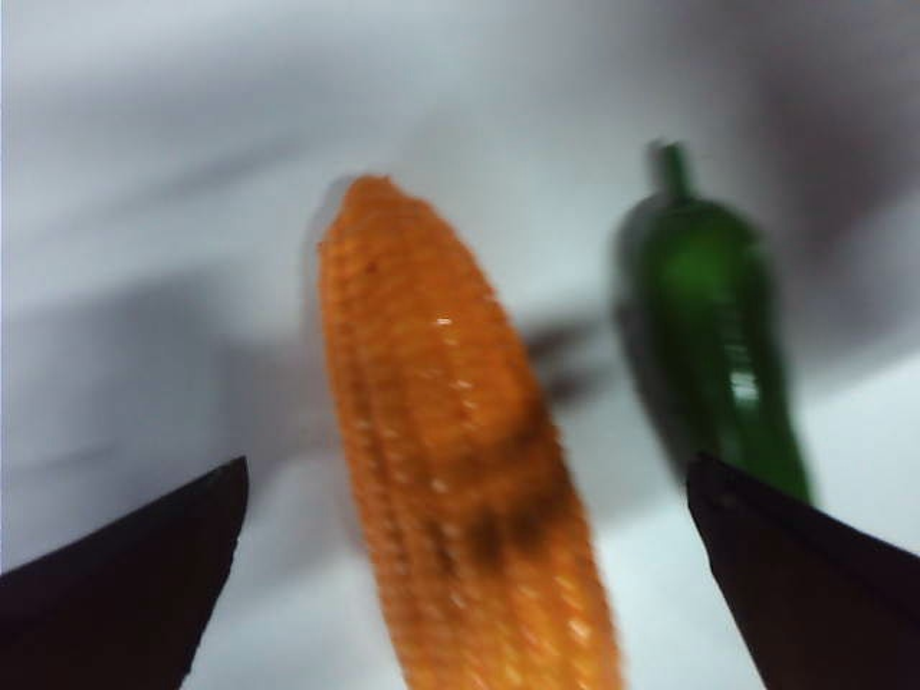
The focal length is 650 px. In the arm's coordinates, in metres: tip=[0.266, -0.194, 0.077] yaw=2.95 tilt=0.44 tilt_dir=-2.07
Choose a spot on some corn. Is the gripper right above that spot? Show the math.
Corn: at (477, 535)
Going straight down, the gripper lands at: (468, 476)
Error right in the image: about 0.001 m
Error up in the image: about -0.012 m
Image right, in the arm's axes = (cos(yaw), sin(yaw)) = (cos(2.95), sin(2.95)) = (-0.982, 0.190)
Image up, in the arm's axes = (-sin(yaw), cos(yaw)) = (-0.190, -0.982)
Move = error right * image right + error up * image up = 0.001 * (-0.982, 0.190) + (-0.012) * (-0.190, -0.982) = (0.001, 0.012) m
New position = tip + move = (0.266, -0.194) + (0.001, 0.012) = (0.267, -0.182) m
Distance to move = sqrt(0.001^2 + 0.012^2) = 0.012 m
Lined up (within 0.02 m)? 0.012 < 0.02, so yes
